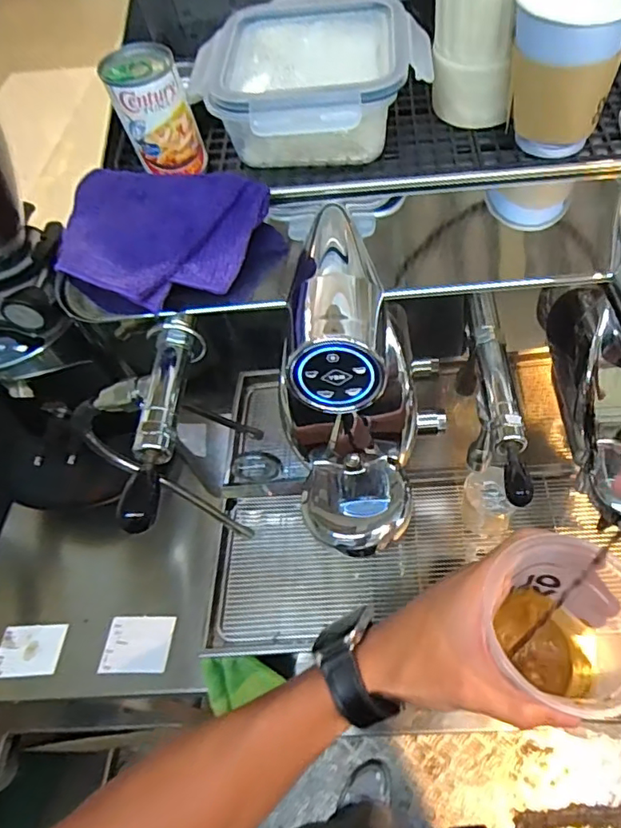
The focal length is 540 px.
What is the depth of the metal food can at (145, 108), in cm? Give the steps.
Endpoints: (128, 44), (178, 174)
Actual size ≈ 10.6 cm
Size in the image = sqrt((178 - 128)^2 + (174 - 44)^2) = 139 px
Depth = focal length * actual size / size in the image = 540 * 10.6 / 139 = 41.2 cm
